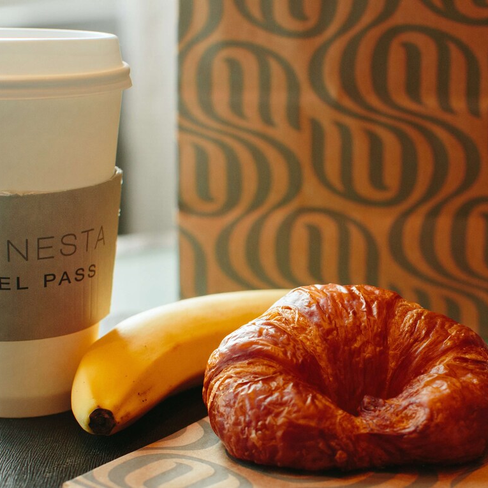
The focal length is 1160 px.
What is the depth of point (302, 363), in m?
0.428
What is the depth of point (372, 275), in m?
0.635
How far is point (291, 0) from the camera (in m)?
0.606
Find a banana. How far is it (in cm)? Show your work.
Position in the image: (157, 356)
Endpoints: (73, 412), (285, 289)
Span in the image = √((285 - 73)² + (412 - 289)²) = 245 px
True span ≈ 10.2 cm
Distance = focal length × true span / span in the image = 1160 × 10.2 / 245 = 48.3 cm
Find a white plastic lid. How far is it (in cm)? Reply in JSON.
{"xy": [12, 64], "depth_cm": 43.6}
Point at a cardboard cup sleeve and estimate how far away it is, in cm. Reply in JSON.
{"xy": [16, 258], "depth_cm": 45.5}
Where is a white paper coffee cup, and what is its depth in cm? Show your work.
Position in the image: (11, 153)
Endpoints: (4, 414), (14, 29)
Span in the image = √((14 - 4)² + (414 - 29)²) = 385 px
True span ≈ 14.9 cm
Distance = focal length × true span / span in the image = 1160 × 14.9 / 385 = 44.9 cm
